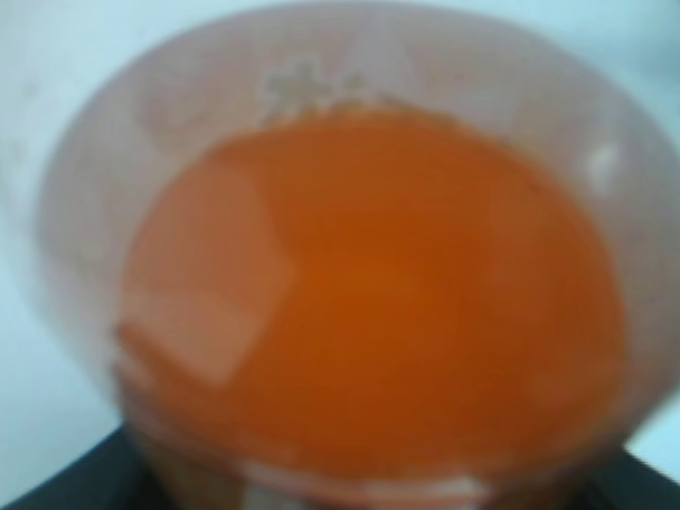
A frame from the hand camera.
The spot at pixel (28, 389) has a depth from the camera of 211 millimetres.
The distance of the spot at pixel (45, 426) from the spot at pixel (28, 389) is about 18 millimetres.
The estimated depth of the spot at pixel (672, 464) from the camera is 193 millimetres.
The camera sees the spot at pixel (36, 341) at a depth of 223 millimetres.
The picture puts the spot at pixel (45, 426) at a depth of 201 millimetres.
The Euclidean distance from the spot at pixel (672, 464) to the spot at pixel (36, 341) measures 241 millimetres.
